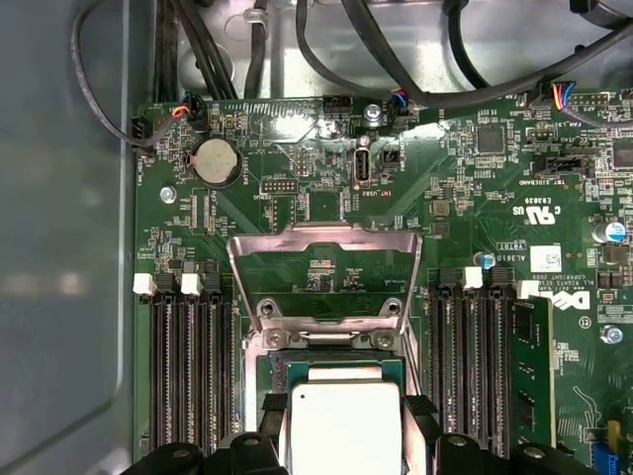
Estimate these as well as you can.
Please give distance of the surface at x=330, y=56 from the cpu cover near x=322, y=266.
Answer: 10.5 centimeters.
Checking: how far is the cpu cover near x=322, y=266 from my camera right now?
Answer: 17.5 centimeters.
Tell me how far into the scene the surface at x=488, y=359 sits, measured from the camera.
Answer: 16.6 centimeters.
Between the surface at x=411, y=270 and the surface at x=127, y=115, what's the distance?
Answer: 14.6 centimeters.
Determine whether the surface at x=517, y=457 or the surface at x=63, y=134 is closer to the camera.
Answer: The surface at x=517, y=457.
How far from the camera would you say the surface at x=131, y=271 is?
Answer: 17.9 centimeters.
